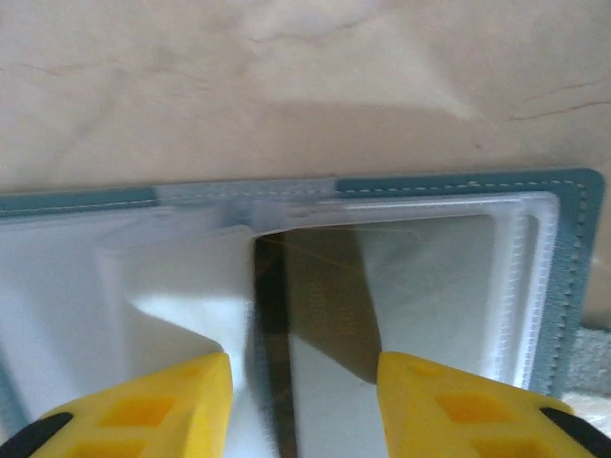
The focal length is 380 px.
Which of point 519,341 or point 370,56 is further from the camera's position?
point 519,341

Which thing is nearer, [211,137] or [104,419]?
[104,419]

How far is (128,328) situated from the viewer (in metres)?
0.092

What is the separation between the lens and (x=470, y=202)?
0.283 ft

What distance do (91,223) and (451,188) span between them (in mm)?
87

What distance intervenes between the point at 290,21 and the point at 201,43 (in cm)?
1.9

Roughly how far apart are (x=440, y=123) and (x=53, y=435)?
9.1 centimetres

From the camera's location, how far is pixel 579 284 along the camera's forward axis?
92mm

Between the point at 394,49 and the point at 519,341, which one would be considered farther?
the point at 519,341

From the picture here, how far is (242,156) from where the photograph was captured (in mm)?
87

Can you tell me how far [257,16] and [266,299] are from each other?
0.210 feet

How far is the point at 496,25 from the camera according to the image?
0.246 ft

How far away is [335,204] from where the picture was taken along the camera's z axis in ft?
0.286

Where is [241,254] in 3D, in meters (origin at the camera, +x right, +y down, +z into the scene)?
(-0.014, 0.006, 0.090)

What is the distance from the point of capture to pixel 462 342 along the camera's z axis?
0.325ft

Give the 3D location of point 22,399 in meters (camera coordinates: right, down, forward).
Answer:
(-0.080, 0.049, 0.107)

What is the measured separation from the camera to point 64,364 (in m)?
0.103
